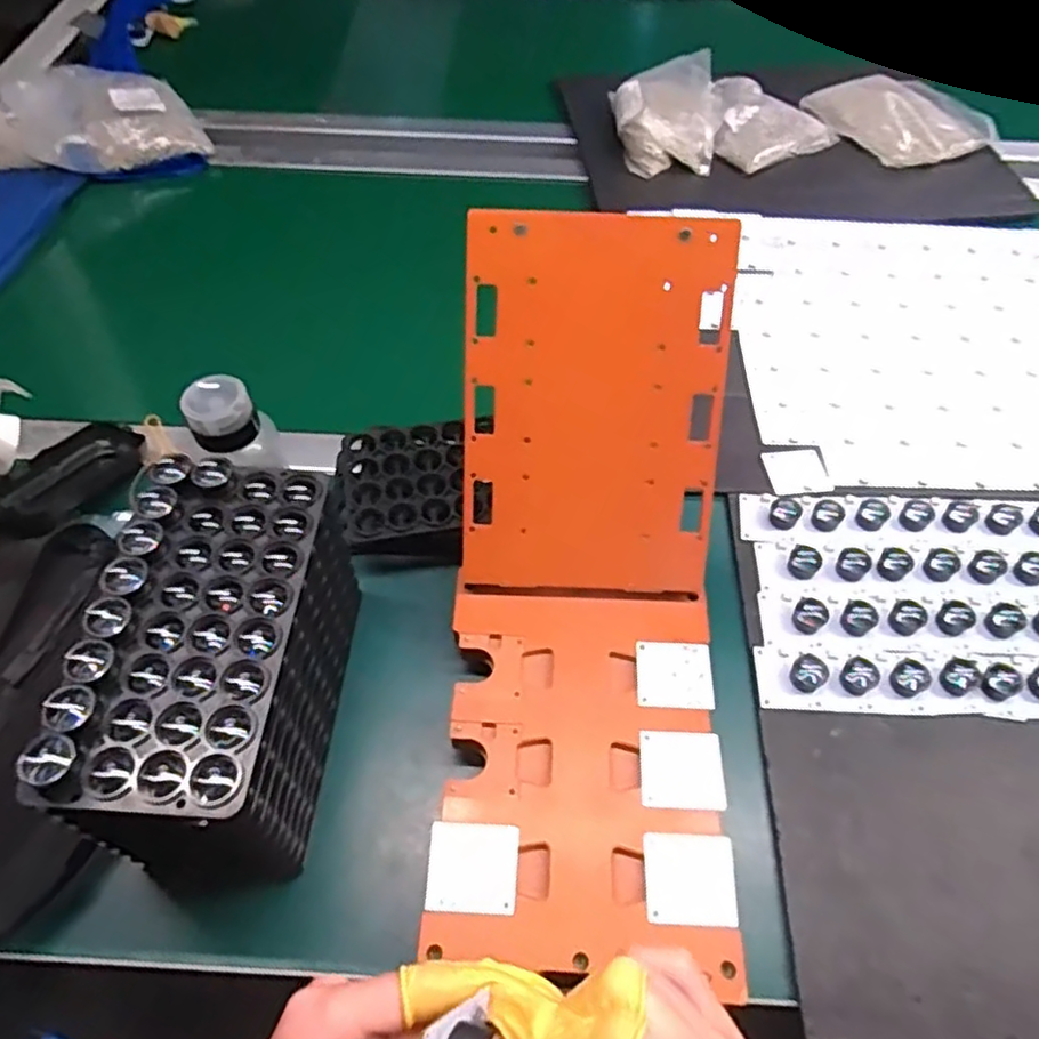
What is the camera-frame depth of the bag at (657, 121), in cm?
88.1
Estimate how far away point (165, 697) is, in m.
0.39
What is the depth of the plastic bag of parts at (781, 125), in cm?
89.2
